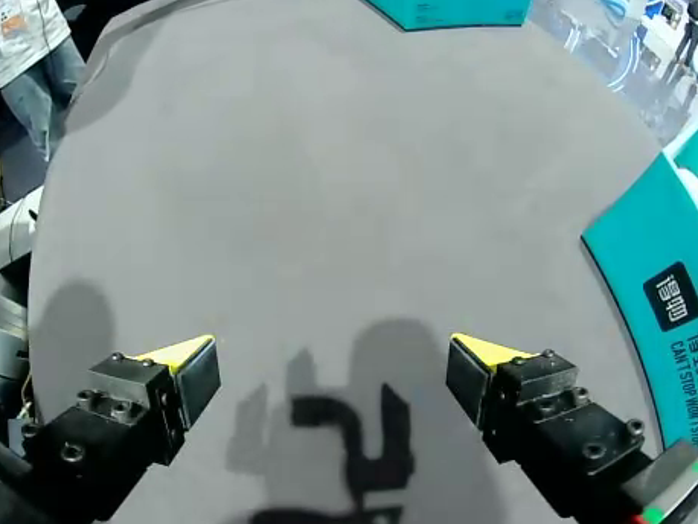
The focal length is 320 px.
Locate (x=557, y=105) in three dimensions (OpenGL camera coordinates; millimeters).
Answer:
(308, 215, -358)

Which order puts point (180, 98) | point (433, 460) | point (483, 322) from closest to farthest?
point (433, 460), point (483, 322), point (180, 98)

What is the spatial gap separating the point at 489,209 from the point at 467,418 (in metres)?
0.190

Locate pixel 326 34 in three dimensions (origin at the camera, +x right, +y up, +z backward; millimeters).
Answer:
(-31, 358, -418)

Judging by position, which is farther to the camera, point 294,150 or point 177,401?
point 294,150

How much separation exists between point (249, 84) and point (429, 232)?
301mm

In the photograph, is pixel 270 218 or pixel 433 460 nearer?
pixel 433 460

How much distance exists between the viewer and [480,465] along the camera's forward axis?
20.2cm

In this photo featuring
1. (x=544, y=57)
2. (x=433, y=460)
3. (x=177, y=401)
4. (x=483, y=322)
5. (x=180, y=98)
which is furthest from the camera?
(x=544, y=57)

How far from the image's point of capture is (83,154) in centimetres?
32.4

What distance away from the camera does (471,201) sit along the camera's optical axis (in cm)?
29.2

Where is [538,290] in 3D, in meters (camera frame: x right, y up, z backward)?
(0.172, -0.030, -0.257)

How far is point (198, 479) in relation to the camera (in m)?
0.194

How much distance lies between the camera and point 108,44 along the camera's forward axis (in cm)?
46.8

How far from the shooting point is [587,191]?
0.982 feet

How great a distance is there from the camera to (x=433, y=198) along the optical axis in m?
0.294

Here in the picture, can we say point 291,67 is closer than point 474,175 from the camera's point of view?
No

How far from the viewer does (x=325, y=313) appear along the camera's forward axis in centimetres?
25.2

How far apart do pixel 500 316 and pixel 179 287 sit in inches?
10.95

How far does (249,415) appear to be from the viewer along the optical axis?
21.9 cm

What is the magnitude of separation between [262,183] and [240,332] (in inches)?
5.72

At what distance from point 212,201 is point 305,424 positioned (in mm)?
220

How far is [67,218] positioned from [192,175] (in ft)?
0.613
